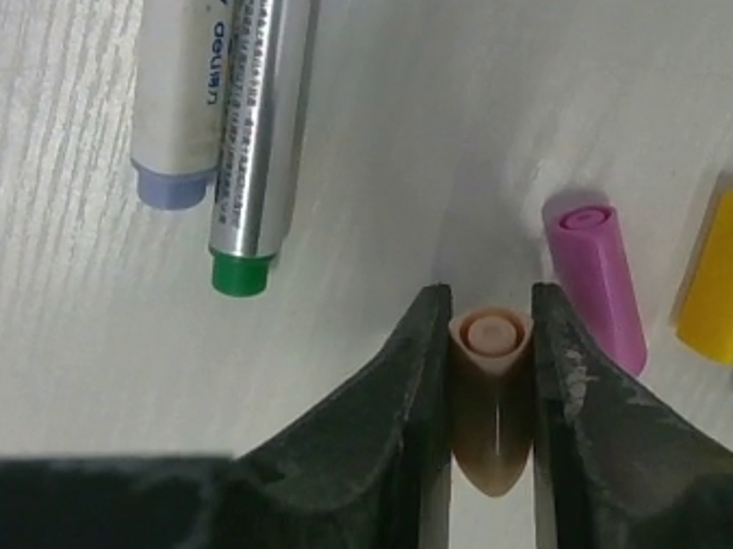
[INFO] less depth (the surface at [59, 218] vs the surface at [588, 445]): the surface at [588, 445]
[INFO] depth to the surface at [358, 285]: 0.148 m
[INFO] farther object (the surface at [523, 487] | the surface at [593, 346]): the surface at [523, 487]
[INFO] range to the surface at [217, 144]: 0.131 m
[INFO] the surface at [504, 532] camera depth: 0.171 m
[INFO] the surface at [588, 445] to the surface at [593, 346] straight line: 0.033 m
